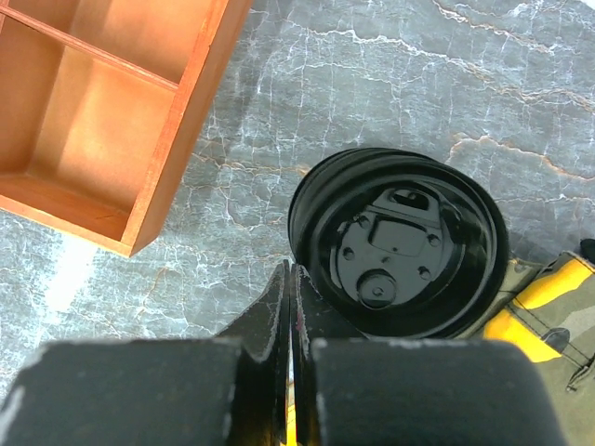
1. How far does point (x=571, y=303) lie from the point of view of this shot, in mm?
195 mm
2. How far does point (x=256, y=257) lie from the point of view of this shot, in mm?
240 mm
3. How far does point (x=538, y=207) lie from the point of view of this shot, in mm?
241 mm
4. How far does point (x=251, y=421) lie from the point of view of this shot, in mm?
48 mm
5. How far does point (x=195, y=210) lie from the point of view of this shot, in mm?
232 mm
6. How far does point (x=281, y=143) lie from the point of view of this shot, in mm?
226 mm
